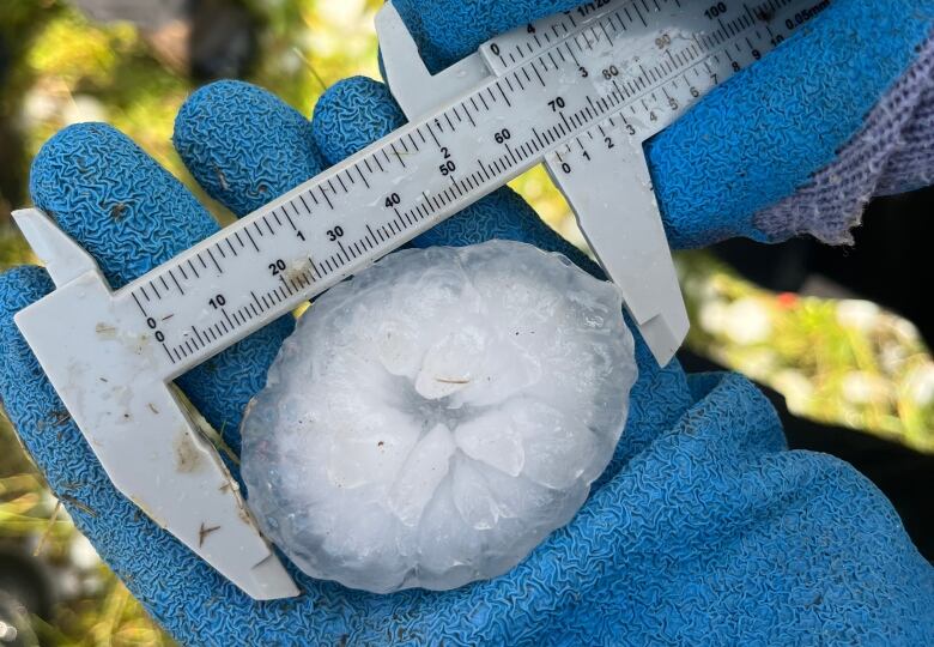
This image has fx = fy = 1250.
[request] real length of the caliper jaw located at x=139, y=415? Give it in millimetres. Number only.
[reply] 70
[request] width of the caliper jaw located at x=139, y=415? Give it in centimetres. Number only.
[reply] 1.5
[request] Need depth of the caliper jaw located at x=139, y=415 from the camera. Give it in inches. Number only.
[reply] 7.6
